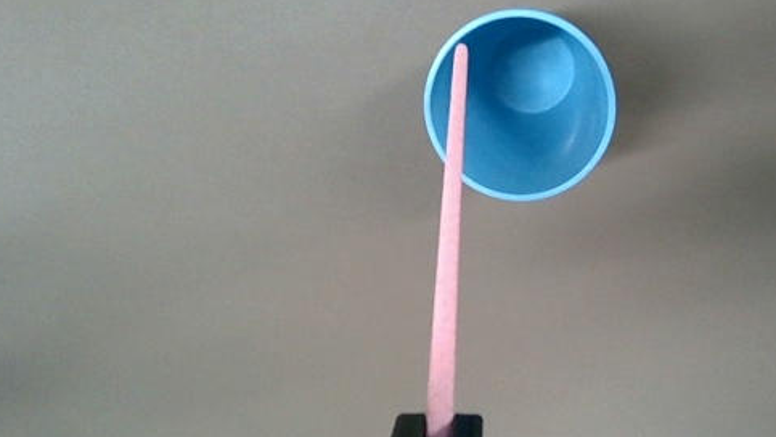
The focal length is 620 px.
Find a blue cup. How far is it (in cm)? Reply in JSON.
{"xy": [540, 87], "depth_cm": 34.6}
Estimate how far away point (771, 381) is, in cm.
40.9
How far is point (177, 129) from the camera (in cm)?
39.1
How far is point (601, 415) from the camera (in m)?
0.436
